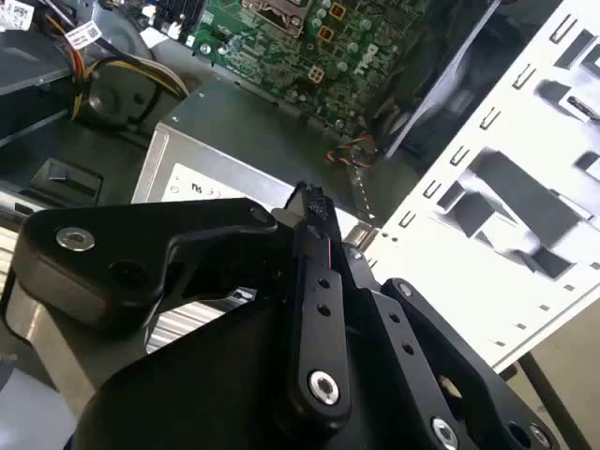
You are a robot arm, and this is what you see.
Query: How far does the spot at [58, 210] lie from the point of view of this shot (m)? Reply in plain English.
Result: The camera is 0.075 m from the spot at [58, 210].
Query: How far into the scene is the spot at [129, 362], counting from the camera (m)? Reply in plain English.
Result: The spot at [129, 362] sits about 0.064 m away.
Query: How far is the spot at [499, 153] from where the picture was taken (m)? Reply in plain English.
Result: Roughly 0.362 m from the viewpoint.
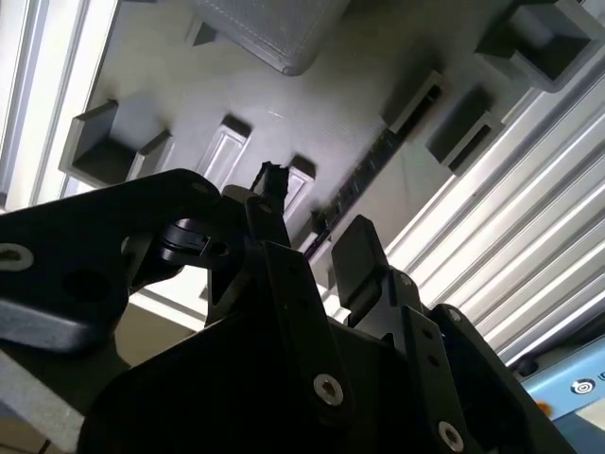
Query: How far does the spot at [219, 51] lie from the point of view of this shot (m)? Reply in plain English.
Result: The camera is 0.200 m from the spot at [219, 51].
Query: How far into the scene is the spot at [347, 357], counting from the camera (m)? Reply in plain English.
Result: The spot at [347, 357] sits about 0.081 m away.
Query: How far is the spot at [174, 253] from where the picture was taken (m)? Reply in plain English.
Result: Roughly 0.097 m from the viewpoint.
